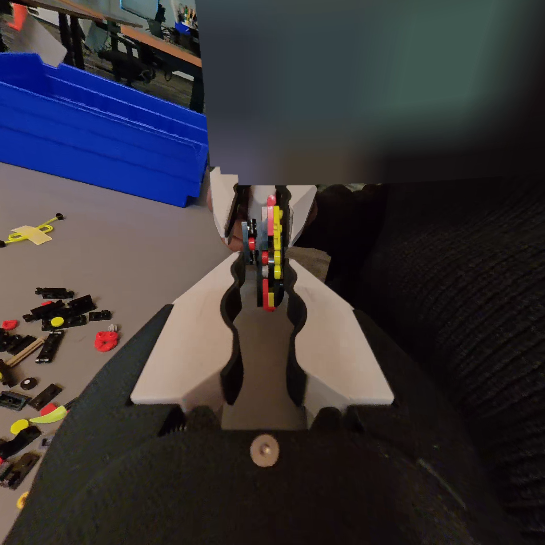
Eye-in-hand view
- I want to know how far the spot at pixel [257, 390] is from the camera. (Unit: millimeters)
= 219
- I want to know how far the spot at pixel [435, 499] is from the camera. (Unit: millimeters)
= 43
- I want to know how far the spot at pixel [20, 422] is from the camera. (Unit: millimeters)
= 149
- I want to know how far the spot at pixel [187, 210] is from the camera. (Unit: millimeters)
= 410
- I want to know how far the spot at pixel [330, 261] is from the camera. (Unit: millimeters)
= 443
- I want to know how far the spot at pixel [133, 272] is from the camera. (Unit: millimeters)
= 273
